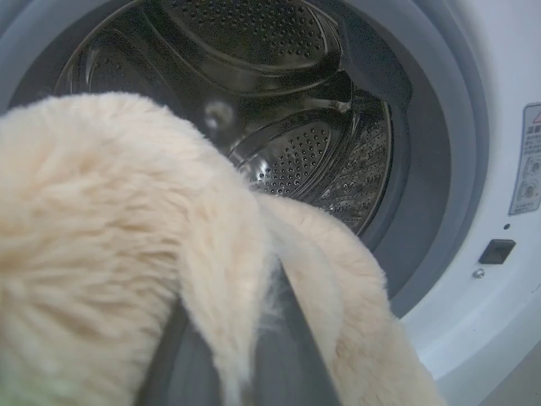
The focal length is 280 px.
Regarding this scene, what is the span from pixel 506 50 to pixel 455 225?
10.9 centimetres

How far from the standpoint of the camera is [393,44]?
0.147m

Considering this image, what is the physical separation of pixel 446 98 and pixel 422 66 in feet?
0.079

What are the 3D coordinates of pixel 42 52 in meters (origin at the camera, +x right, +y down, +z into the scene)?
(-0.106, -0.071, 0.112)

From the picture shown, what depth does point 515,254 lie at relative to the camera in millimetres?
230

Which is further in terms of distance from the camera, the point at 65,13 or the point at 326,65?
the point at 326,65

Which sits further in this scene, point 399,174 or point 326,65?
point 326,65

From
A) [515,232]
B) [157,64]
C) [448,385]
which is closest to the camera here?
[515,232]

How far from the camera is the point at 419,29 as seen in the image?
13.5 cm

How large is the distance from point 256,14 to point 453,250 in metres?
0.443

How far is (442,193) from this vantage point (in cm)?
19.5

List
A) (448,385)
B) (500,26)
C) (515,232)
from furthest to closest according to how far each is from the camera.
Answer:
1. (448,385)
2. (515,232)
3. (500,26)

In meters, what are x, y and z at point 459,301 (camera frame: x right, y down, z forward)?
(0.159, 0.084, 0.250)

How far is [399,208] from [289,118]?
36.0cm

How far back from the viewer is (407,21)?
0.132m

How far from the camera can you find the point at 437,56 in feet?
0.467

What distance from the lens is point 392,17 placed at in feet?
0.428

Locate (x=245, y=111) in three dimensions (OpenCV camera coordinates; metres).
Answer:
(-0.050, -0.175, 0.523)

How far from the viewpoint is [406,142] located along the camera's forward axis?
0.720 ft

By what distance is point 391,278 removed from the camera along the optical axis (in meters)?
0.242

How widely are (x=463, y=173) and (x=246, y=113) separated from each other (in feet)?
1.351

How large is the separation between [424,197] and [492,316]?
13.3 cm

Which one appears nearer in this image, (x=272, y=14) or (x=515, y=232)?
(x=515, y=232)
